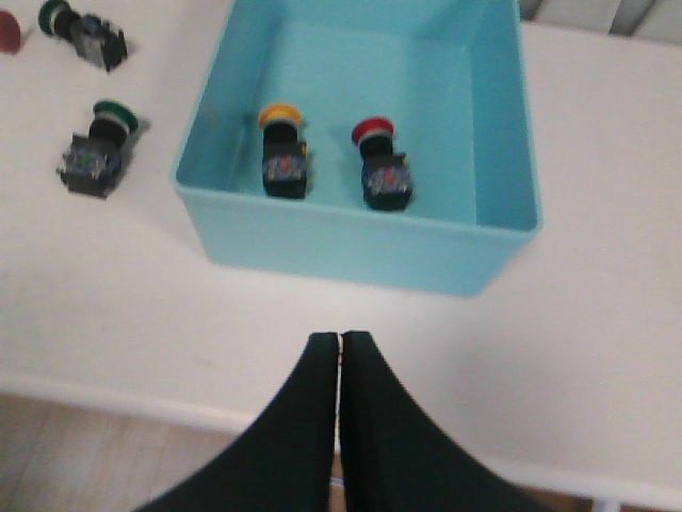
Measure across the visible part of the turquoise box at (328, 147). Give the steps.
Physical size ≈ 23.7 cm
Edge pixels: (183, 147), (531, 147)
Size in the image = 531 - 183 = 348 px
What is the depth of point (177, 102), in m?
0.498
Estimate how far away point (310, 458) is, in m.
0.067
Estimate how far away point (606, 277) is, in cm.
43.4
